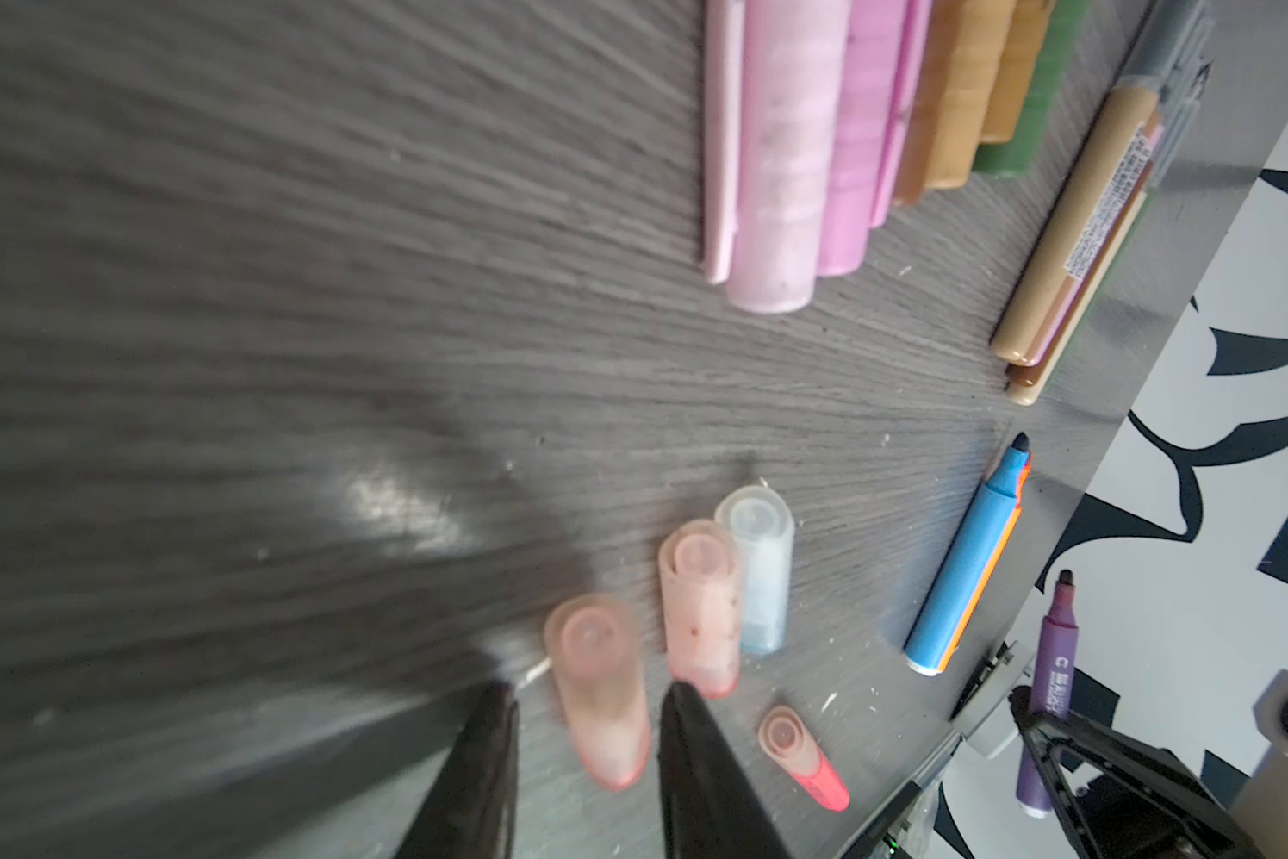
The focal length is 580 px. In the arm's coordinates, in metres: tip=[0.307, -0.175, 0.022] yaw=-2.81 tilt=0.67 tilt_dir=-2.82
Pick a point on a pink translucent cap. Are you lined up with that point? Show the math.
Pink translucent cap: pixel (590, 634)
Where the gripper would land if lowered vertically: (575, 718)
Offset right in the image ~ 0.007 m
Offset up in the image ~ 0.009 m
Image right, in the arm's axes = (cos(yaw), sin(yaw)) = (cos(-2.81), sin(-2.81)) = (-0.946, -0.326)
Image up, in the arm's axes = (-sin(yaw), cos(yaw)) = (0.326, -0.946)
Move = offset right * image right + offset up * image up = 0.007 * (-0.946, -0.326) + 0.009 * (0.326, -0.946) = (-0.004, -0.011) m
New position = tip + move = (0.307, -0.175) + (-0.004, -0.011) = (0.303, -0.186) m
Distance to move = sqrt((-0.004)**2 + (-0.011)**2) = 0.012 m
Lined up (within 0.02 m)? 0.012 < 0.02, so yes
